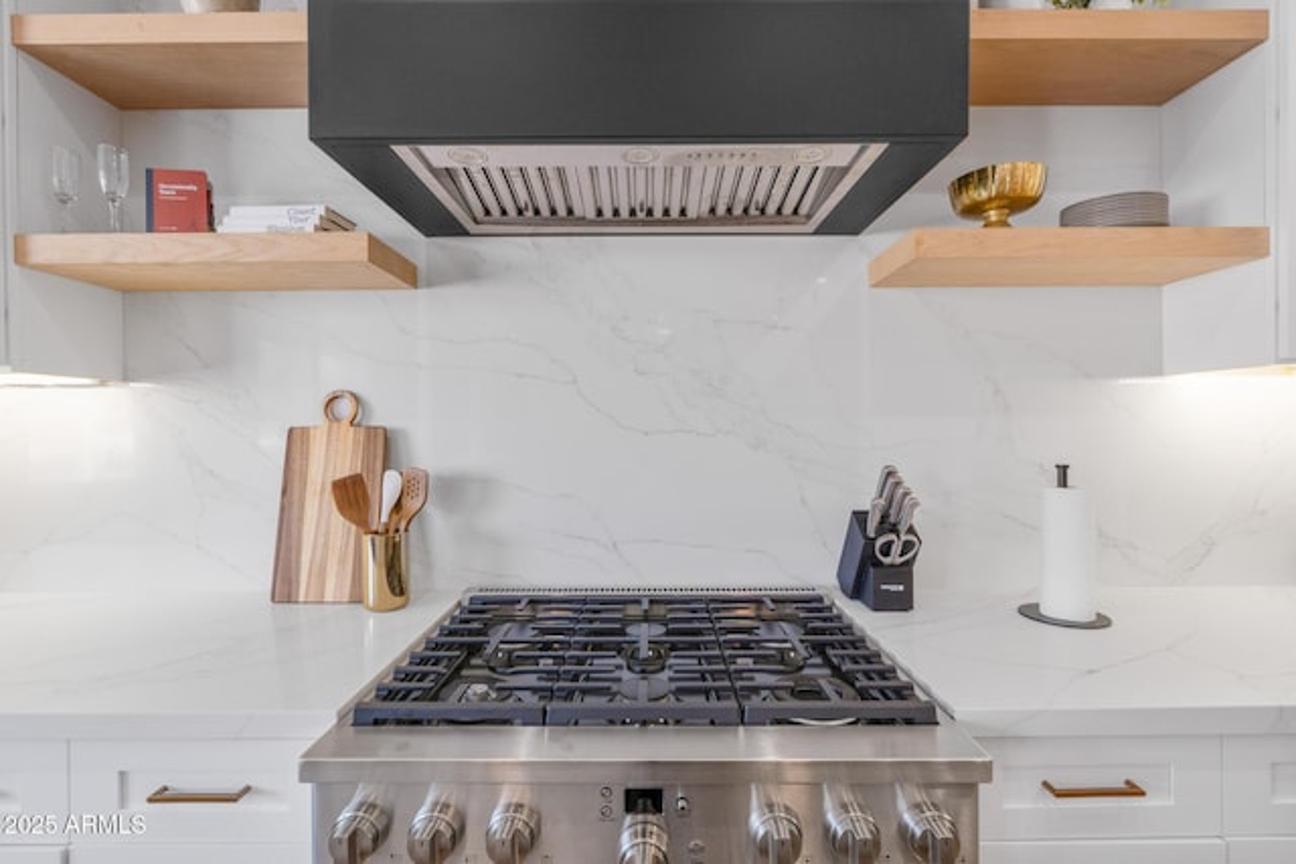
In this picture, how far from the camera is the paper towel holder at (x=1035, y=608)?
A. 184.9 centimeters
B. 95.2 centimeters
A

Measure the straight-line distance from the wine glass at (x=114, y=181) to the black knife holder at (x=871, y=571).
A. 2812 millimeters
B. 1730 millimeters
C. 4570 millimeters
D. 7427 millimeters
B

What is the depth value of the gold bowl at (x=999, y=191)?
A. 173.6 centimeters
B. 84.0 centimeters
A

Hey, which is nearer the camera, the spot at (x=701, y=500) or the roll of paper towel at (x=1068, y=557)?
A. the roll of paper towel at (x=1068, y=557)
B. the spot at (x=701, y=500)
A

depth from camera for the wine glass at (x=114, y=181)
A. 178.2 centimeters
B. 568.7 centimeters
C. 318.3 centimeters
A

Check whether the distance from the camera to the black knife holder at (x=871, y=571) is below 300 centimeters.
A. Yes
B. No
A

